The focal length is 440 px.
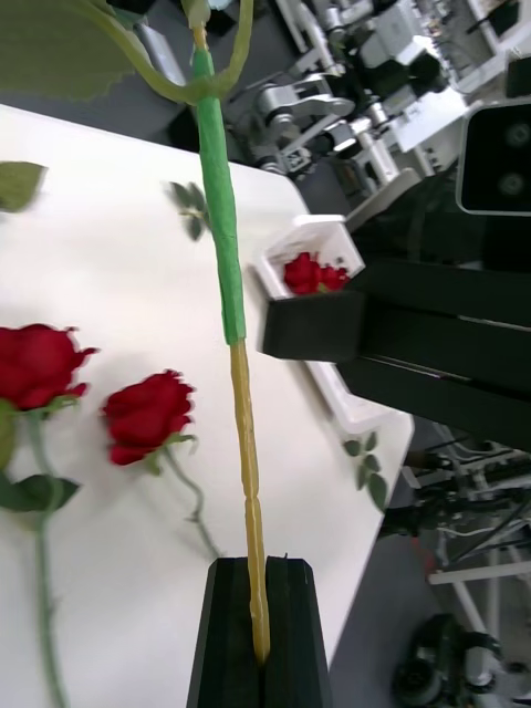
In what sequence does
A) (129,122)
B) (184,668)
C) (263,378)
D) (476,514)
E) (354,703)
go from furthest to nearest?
(129,122) → (354,703) → (476,514) → (263,378) → (184,668)

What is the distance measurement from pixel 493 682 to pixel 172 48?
3790mm

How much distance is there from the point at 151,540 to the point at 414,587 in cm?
247.3

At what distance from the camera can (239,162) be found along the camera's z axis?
2.319 m

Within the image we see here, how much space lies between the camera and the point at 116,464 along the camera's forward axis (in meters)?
0.391

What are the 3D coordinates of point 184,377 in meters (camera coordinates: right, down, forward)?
(-0.092, 0.028, 0.508)

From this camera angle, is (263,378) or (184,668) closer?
(184,668)

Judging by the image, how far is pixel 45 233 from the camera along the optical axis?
43.1 cm

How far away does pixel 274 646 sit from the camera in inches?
3.21

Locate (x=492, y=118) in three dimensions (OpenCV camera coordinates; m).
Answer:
(0.090, -0.093, 0.169)

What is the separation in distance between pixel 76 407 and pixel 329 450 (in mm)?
445

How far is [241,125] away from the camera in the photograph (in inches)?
94.48

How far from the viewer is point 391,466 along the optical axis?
0.893 metres

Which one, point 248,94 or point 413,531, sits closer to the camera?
point 413,531

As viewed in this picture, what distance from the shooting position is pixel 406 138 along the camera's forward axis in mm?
2822

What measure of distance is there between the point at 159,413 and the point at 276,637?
0.308 m

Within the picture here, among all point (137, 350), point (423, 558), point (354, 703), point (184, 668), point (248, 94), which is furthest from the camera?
point (248, 94)

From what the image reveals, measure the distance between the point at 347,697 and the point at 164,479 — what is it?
1.726 m

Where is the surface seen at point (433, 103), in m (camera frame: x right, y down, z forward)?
(1.071, -1.584, 2.706)

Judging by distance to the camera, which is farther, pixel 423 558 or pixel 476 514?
pixel 423 558

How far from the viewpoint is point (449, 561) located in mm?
2820

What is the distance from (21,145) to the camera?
1.481 feet

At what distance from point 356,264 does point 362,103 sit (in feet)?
5.004
